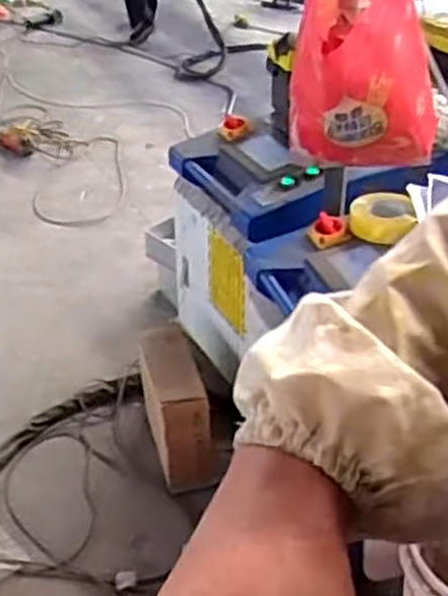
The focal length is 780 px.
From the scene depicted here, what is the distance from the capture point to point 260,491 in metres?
0.32

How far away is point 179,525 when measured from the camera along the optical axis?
185.6 cm

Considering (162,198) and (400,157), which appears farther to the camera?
(162,198)

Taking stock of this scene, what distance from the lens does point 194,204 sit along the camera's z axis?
1873 mm

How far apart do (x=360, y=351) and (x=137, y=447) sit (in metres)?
1.73

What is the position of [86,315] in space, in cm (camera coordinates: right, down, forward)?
(-41.6, 5.1, 238.5)

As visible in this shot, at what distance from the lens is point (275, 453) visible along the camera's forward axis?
1.078 ft

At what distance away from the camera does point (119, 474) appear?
1.93 meters

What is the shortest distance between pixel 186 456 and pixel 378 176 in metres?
0.75

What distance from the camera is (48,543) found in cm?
177.9

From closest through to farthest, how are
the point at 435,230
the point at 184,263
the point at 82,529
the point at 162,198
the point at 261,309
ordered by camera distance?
the point at 435,230
the point at 261,309
the point at 82,529
the point at 184,263
the point at 162,198

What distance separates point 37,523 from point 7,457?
0.21 meters

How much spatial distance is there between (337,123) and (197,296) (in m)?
0.84

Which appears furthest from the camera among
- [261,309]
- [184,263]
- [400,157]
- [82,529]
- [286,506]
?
[184,263]

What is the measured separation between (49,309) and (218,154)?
2.837 ft

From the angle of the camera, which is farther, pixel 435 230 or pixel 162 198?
pixel 162 198

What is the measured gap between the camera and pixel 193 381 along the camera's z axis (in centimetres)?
174.3

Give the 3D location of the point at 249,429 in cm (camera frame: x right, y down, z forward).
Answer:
(1.1, 5.8, 34.8)

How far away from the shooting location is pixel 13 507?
1825mm

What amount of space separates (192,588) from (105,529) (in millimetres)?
1610

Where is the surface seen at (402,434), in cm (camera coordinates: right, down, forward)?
(7.2, 5.5, 31.5)

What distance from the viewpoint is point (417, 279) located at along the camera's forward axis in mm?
365

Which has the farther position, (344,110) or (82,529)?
(82,529)
